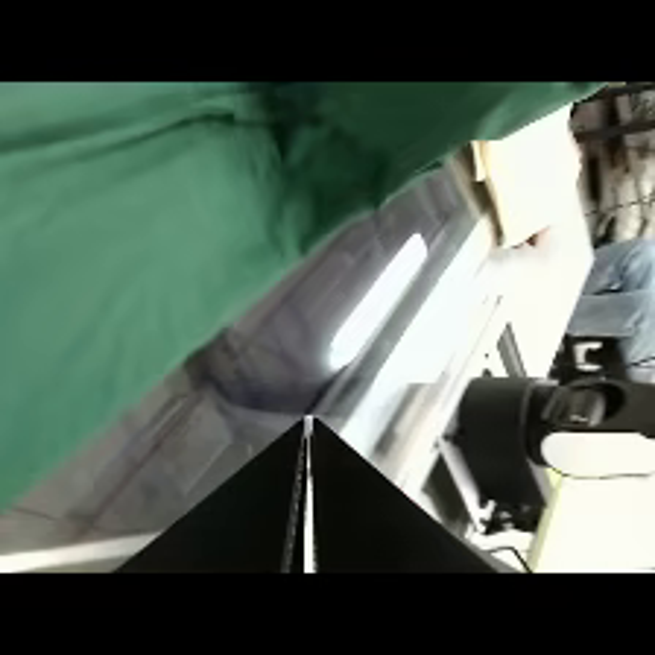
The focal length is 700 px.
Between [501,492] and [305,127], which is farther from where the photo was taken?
[501,492]

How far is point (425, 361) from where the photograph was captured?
28.29 inches

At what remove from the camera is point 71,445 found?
1.379ft

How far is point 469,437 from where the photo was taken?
714mm

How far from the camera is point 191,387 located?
1.618 feet

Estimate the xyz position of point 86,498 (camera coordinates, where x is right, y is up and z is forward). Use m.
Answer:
(-0.134, -0.098, 0.429)

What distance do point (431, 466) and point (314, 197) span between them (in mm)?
290

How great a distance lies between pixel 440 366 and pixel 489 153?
0.252 metres

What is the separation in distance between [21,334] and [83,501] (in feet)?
0.359

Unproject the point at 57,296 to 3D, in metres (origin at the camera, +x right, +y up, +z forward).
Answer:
(-0.145, 0.025, 0.410)

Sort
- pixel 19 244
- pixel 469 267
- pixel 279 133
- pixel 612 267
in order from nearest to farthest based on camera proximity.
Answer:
1. pixel 19 244
2. pixel 279 133
3. pixel 469 267
4. pixel 612 267

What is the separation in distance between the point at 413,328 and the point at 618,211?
10.281 feet

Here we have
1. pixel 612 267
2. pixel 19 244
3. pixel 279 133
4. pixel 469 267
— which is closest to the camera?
pixel 19 244

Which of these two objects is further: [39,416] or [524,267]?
[524,267]

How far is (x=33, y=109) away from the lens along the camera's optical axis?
1.287 ft

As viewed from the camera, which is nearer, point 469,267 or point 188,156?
point 188,156

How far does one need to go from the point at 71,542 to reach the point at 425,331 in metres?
0.417

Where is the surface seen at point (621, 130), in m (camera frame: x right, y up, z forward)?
(1.060, 0.701, 2.356)

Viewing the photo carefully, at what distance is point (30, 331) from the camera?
398 millimetres

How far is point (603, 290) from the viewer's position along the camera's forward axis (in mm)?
2283

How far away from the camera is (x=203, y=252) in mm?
498

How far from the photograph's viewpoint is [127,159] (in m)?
0.446

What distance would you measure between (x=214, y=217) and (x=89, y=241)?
108 millimetres
